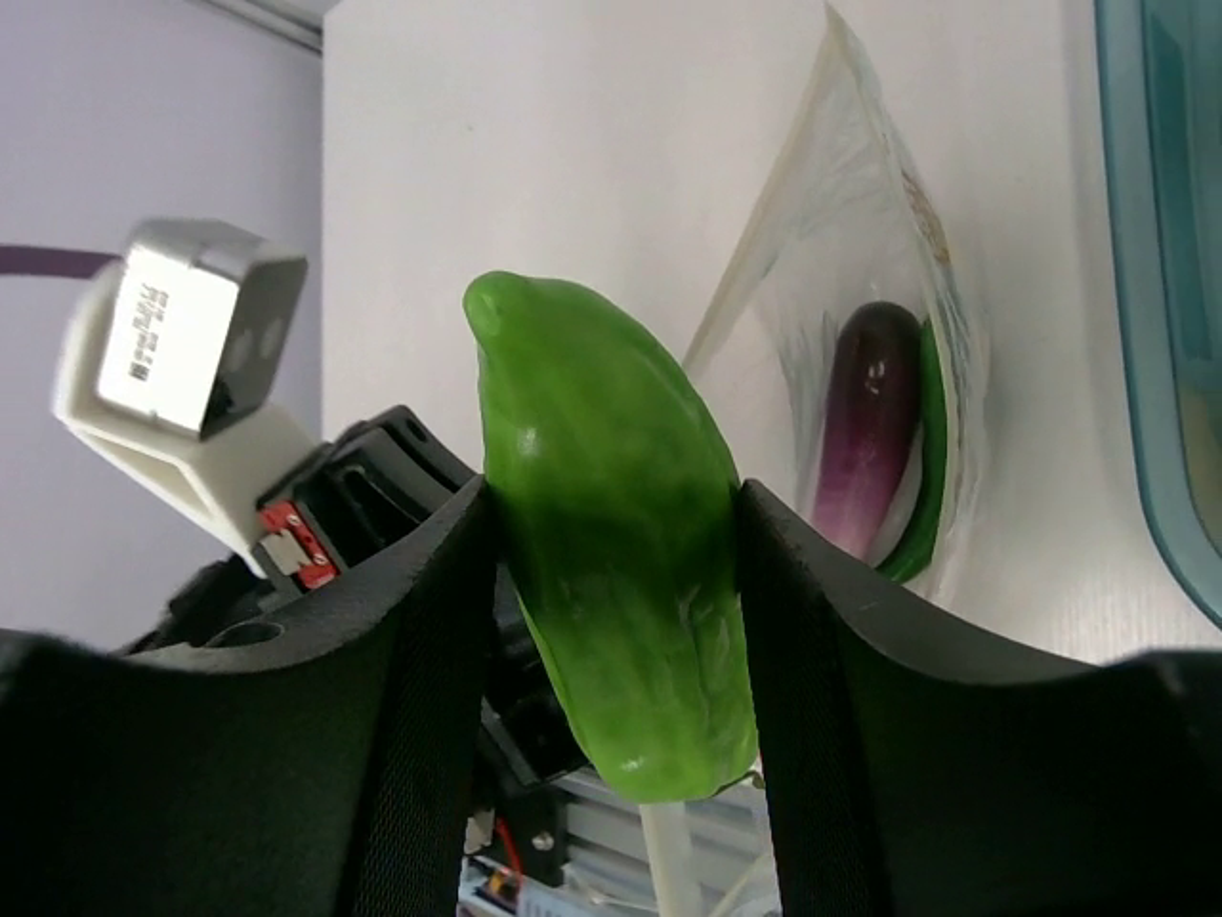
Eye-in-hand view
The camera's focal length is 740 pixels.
(1) Does the green pepper at (608, 467) measure less than 3 inches from side to side? Answer in JSON.
Solution: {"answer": true}
(2) Tell me the distance from the camera to the green pepper at (608, 467). In inches, please. Answer in JSON.
Solution: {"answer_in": 5.1}
(3) How far is the purple eggplant at (871, 421) to the green pepper at (608, 467) (inches)? Answer in JSON.
Solution: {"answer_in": 10.9}
